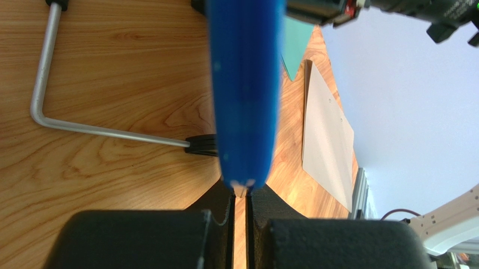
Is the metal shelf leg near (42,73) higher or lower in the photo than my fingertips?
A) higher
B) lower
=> A
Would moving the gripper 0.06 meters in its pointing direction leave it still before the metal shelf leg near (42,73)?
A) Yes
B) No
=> B
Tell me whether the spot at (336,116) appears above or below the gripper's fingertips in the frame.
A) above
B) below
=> A
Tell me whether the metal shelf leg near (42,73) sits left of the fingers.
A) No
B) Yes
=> B
